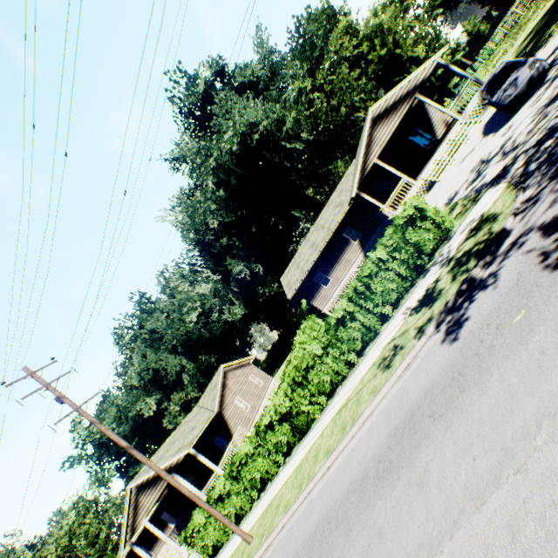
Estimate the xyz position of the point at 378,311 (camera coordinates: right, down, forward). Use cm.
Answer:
(420, 137, 1173)

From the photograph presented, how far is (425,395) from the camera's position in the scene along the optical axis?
6.54m

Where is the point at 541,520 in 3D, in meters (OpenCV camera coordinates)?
(3.00, 2.76, 3.18)

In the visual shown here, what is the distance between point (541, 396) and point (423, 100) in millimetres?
21978

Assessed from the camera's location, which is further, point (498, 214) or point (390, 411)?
point (498, 214)

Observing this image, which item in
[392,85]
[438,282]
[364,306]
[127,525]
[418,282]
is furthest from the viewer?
[392,85]

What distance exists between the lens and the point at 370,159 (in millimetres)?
20578

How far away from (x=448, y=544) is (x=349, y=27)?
163ft

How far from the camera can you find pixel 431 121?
24016 mm

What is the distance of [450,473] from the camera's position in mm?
4652

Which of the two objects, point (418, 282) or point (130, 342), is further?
point (130, 342)

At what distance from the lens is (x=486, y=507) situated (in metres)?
3.82

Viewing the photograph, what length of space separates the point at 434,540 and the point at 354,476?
3.27m

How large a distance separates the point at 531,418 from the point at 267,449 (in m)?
12.0

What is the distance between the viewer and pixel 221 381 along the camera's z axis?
2809 cm

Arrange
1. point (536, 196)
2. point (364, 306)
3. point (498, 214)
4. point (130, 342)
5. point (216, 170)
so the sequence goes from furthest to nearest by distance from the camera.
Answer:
point (130, 342) > point (216, 170) > point (364, 306) > point (498, 214) > point (536, 196)

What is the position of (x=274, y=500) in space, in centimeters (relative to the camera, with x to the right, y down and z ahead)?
(-19, 901, 1133)

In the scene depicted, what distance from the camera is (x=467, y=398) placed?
5.27m

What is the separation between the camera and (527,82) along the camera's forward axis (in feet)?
38.4

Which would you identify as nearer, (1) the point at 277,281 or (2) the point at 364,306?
(2) the point at 364,306

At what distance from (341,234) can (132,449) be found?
22.1 m

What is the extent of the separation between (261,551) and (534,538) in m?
9.85

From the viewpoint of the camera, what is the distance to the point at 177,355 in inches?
2482
